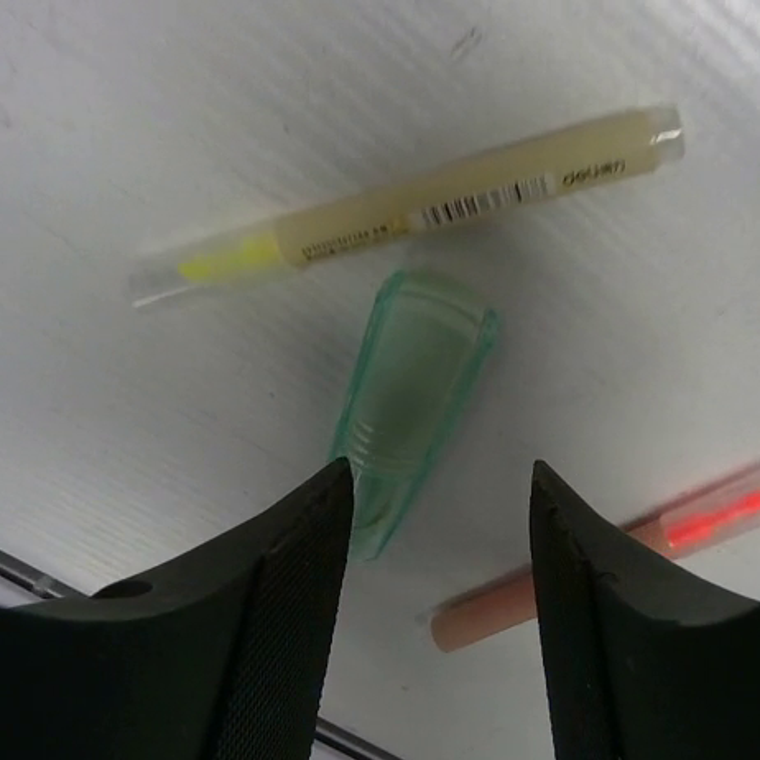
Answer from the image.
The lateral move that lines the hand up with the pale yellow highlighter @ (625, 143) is 3.5 centimetres right.
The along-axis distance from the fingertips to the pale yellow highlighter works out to 2.9 centimetres.
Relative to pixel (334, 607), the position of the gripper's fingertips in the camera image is higher.
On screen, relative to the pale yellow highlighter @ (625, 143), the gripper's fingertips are lower.
